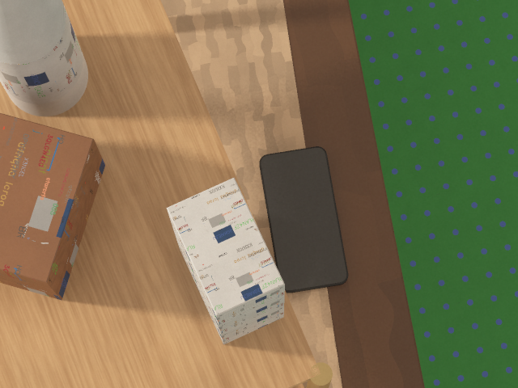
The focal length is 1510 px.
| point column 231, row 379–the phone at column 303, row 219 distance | 0.4 m |
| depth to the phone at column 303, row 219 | 1.7 m |
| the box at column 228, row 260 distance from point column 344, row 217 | 0.5 m |
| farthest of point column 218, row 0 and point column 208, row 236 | point column 218, row 0 |
